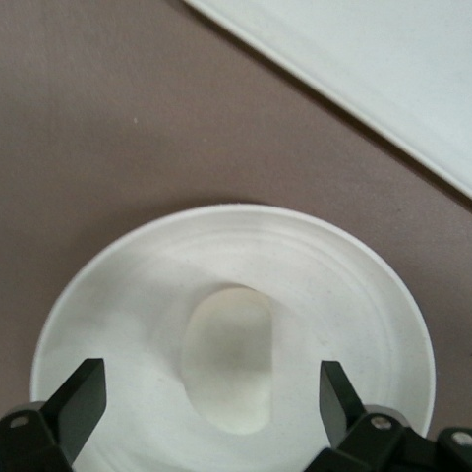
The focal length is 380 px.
Is it true that the part of the plate at column 115, row 295 is anywhere but the right half of the image?
Answer:
yes
Rotating the image by a full turn, which half holds the plate at column 115, row 295, right or left?
Answer:
left
